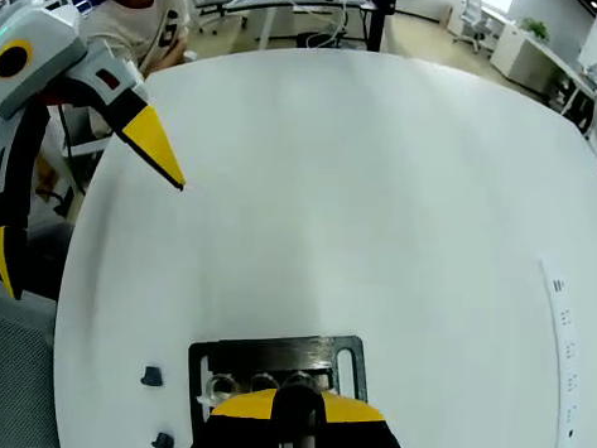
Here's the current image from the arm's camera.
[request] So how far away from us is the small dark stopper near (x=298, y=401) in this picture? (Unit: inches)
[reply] 4.1 in
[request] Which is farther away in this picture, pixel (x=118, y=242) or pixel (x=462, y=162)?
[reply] pixel (x=462, y=162)
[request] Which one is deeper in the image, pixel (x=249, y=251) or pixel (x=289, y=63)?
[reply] pixel (x=289, y=63)
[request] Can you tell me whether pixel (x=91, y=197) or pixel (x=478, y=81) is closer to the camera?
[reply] pixel (x=91, y=197)
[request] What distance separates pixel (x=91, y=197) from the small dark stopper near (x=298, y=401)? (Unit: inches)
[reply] 13.4 in
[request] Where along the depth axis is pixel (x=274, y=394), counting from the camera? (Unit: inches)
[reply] 3.7 in
